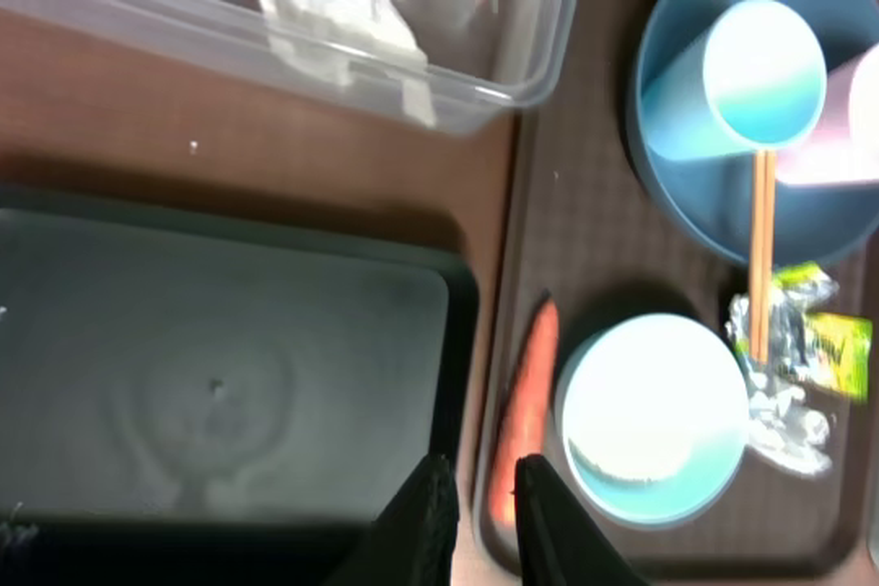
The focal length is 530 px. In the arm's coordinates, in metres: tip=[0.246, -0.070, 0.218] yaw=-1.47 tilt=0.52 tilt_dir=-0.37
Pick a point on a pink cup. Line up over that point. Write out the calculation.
Pink cup: at (878, 140)
Spot straight below the gripper: (380, 352)
Error right in the picture: about 0.275 m
Error up in the picture: about 0.128 m
Picture right, in the arm's axes = (cos(yaw), sin(yaw)) = (cos(-1.47), sin(-1.47)) = (0.101, -0.995)
Picture up, in the arm's axes = (-sin(yaw), cos(yaw)) = (0.995, 0.101)
Move = error right * picture right + error up * picture up = 0.275 * (0.101, -0.995) + 0.128 * (0.995, 0.101) = (0.155, -0.261) m
Goal = tip + move = (0.246, -0.070) + (0.155, -0.261) = (0.401, -0.331) m
Distance to move = sqrt(0.155^2 + (-0.261)^2) = 0.304 m
Lined up to begin with (within 0.02 m)? 0.304 >= 0.02, so no
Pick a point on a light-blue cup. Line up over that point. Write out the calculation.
Light-blue cup: at (733, 100)
Spot straight below the gripper: (380, 352)
Error right in the picture: about 0.196 m
Error up in the picture: about 0.151 m
Picture right, in the arm's axes = (cos(yaw), sin(yaw)) = (cos(-1.47), sin(-1.47)) = (0.101, -0.995)
Picture up, in the arm's axes = (-sin(yaw), cos(yaw)) = (0.995, 0.101)
Move = error right * picture right + error up * picture up = 0.196 * (0.101, -0.995) + 0.151 * (0.995, 0.101) = (0.170, -0.180) m
Goal = tip + move = (0.246, -0.070) + (0.170, -0.180) = (0.416, -0.250) m
Distance to move = sqrt(0.170^2 + (-0.180)^2) = 0.248 m
Lined up to begin with (within 0.02 m)? 0.248 >= 0.02, so no
